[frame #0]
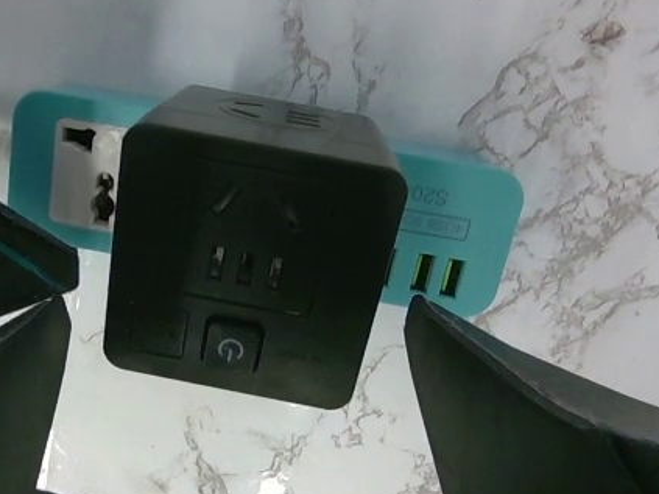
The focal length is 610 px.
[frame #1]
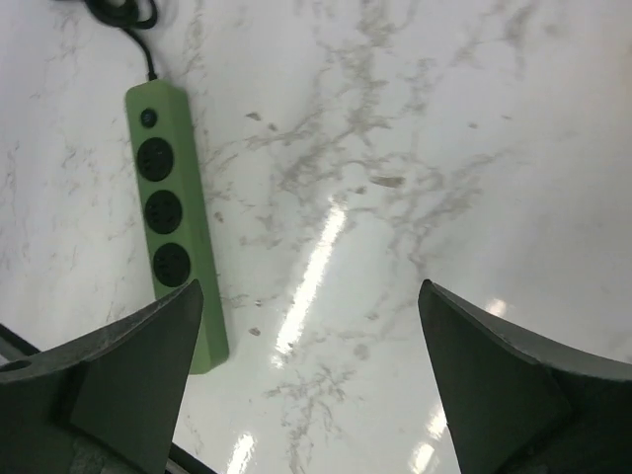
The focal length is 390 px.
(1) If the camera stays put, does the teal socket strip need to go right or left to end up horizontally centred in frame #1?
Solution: Right.
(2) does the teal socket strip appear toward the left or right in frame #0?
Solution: Right.
